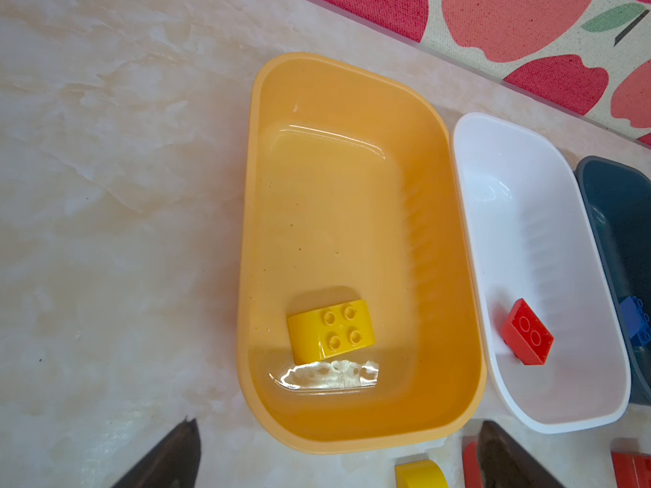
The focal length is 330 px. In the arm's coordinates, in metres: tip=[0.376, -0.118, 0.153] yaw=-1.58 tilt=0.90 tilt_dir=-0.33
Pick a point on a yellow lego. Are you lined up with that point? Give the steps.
Yellow lego: at (330, 332)
Spot straight below the gripper: (277, 417)
Gap right in the picture ≈ 0.044 m
Gap up in the picture ≈ 0.045 m
Picture right, in the arm's axes = (cos(yaw), sin(yaw)) = (cos(-1.58), sin(-1.58)) = (-0.009, -1.000)
Picture up, in the arm's axes = (-sin(yaw), cos(yaw)) = (1.000, -0.009)
Move = gap right * picture right + gap up * picture up = 0.044 * (-0.009, -1.000) + 0.045 * (1.000, -0.009) = (0.045, -0.044) m
Target = tip + move = (0.376, -0.118) + (0.045, -0.044) = (0.421, -0.162) m
Distance to move = sqrt(0.045^2 + (-0.044)^2) = 0.063 m
Lined up (within 0.02 m)? 0.063 >= 0.02, so no
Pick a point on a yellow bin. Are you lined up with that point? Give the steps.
Yellow bin: at (352, 204)
Spot straight below the gripper: (277, 417)
Gap right in the picture ≈ 0.071 m
Gap up in the picture ≈ 0.154 m
Picture right, in the arm's axes = (cos(yaw), sin(yaw)) = (cos(-1.58), sin(-1.58)) = (-0.009, -1.000)
Picture up, in the arm's axes = (-sin(yaw), cos(yaw)) = (1.000, -0.009)
Move = gap right * picture right + gap up * picture up = 0.071 * (-0.009, -1.000) + 0.154 * (1.000, -0.009) = (0.153, -0.072) m
Target = tip + move = (0.376, -0.118) + (0.153, -0.072) = (0.529, -0.190) m
Distance to move = sqrt(0.153^2 + (-0.072)^2) = 0.169 m
Lined up (within 0.02 m)? 0.169 >= 0.02, so no
